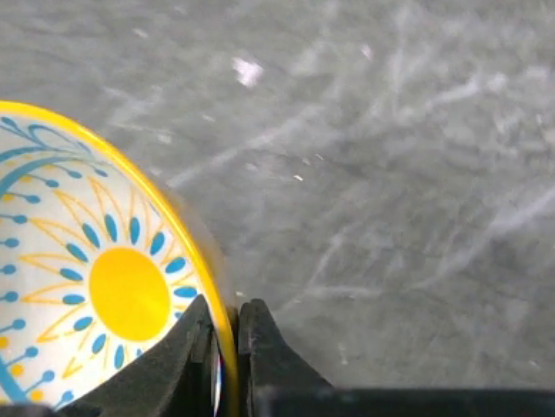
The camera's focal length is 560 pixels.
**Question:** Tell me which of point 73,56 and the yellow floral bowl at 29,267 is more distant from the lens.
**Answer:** Point 73,56.

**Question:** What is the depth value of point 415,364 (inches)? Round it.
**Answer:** 8 in.

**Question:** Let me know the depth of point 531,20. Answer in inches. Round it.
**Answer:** 9 in.

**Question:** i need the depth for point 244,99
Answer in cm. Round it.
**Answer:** 25 cm.

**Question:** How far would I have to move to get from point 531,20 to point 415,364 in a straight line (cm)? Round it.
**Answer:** 14 cm.

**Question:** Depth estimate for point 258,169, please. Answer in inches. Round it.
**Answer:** 10 in.

